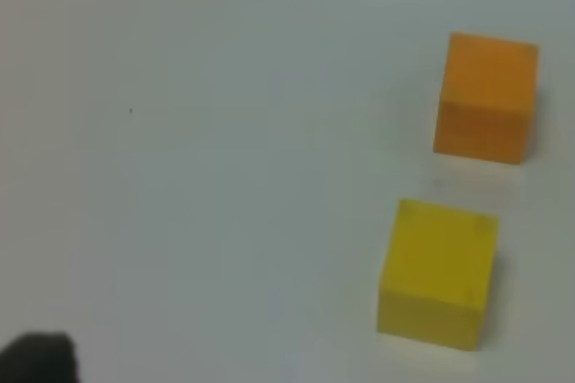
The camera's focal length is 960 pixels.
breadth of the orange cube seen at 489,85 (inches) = 1.6
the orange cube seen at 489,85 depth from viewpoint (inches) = 16.5
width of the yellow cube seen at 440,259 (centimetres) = 3.9
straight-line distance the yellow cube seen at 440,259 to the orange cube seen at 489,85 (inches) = 3.5
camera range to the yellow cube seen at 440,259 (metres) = 0.366
